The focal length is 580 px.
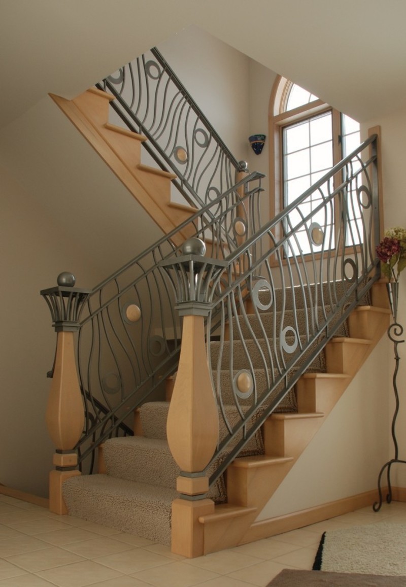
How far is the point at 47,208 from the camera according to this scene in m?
5.00

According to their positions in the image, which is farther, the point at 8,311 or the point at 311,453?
the point at 8,311

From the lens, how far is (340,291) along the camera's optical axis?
13.2 feet

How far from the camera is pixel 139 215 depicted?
4492 mm

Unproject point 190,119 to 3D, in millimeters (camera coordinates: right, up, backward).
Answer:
(-139, 1944, -6551)

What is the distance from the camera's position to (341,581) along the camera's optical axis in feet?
7.17

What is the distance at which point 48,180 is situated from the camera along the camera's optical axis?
4703mm

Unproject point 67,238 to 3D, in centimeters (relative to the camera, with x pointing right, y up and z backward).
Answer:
(-120, 49, -516)

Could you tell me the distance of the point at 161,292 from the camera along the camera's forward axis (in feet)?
17.0

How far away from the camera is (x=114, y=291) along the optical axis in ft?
17.8

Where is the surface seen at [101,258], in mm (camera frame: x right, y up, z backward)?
(-901, 312, -5207)

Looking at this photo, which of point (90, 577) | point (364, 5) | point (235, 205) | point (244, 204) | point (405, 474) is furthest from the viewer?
point (244, 204)

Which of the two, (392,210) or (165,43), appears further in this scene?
(165,43)

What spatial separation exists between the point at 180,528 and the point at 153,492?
1.49 feet

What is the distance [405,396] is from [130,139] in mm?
2660

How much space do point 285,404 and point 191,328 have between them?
1021 mm

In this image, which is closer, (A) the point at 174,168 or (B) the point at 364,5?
(B) the point at 364,5

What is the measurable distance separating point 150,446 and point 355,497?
4.16 feet

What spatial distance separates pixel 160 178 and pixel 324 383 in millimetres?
2105

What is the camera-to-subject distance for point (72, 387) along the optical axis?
337 centimetres

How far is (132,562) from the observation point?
7.96 feet

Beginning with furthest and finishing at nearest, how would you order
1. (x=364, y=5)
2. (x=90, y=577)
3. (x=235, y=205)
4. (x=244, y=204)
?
(x=244, y=204)
(x=235, y=205)
(x=364, y=5)
(x=90, y=577)

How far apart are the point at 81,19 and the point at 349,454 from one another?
2.91 metres
